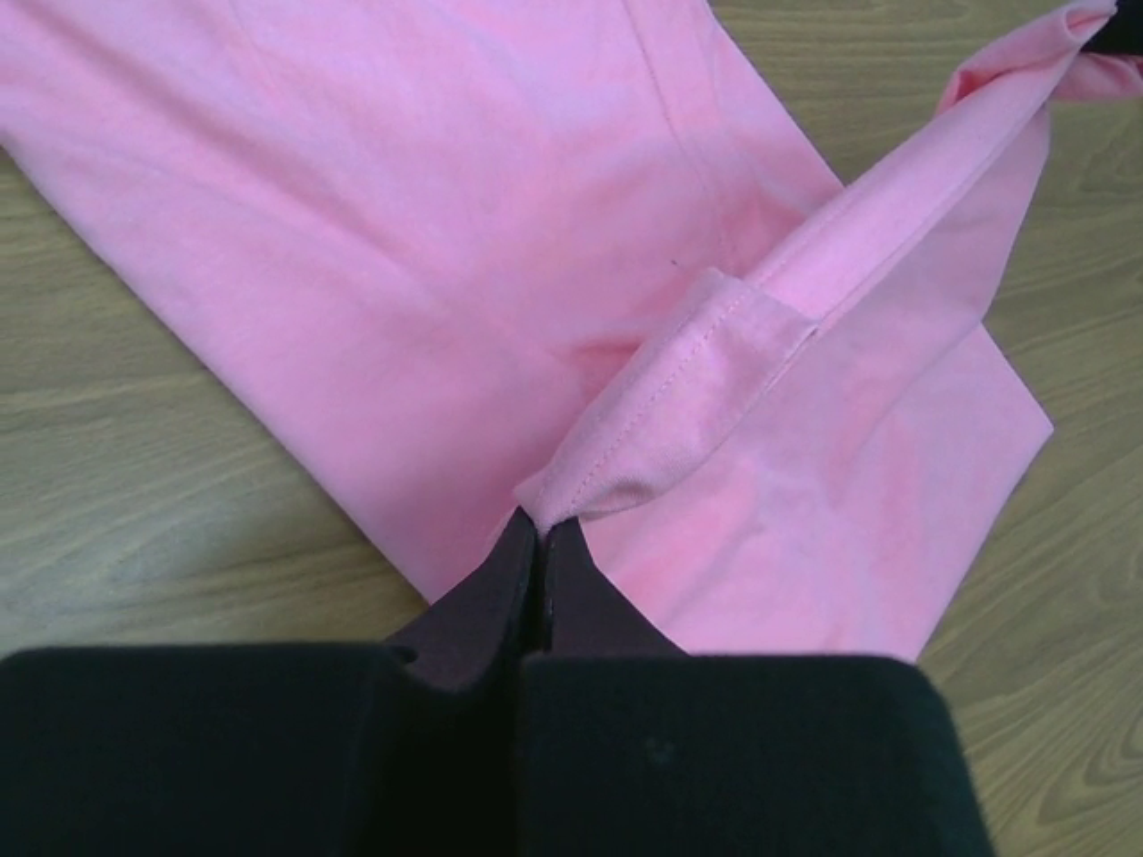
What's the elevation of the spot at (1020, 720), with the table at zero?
0.0 in.
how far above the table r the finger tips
3.0 in.
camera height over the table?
8.5 in.
